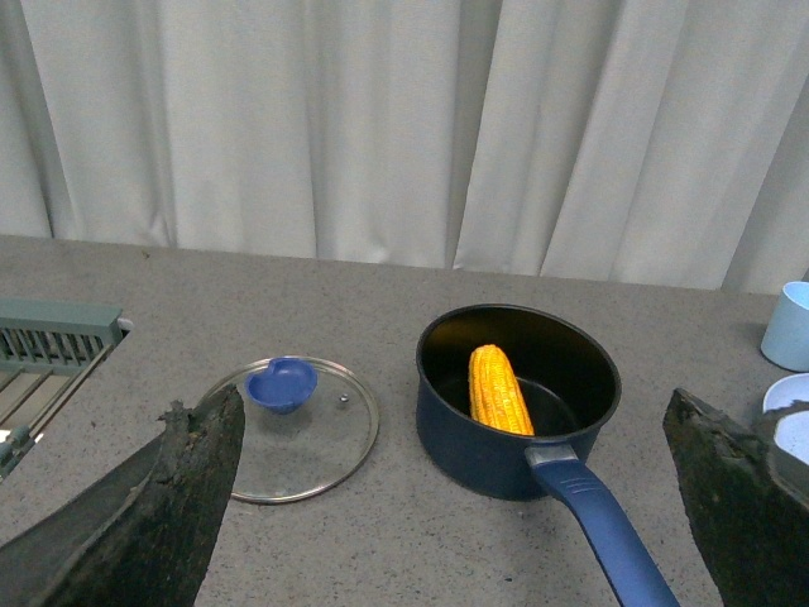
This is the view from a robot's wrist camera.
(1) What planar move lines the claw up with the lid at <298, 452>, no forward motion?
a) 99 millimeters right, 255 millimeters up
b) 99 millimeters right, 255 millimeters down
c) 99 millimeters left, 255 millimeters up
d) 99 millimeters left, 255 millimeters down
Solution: d)
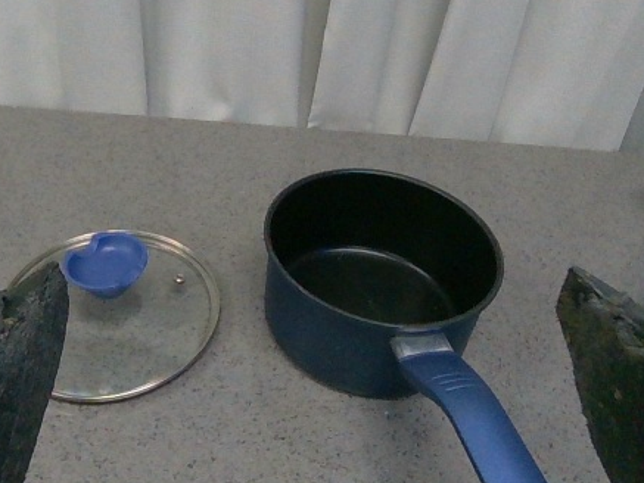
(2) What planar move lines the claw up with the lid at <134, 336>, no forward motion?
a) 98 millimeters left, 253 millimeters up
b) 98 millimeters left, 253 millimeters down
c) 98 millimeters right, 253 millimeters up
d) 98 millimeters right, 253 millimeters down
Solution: b)
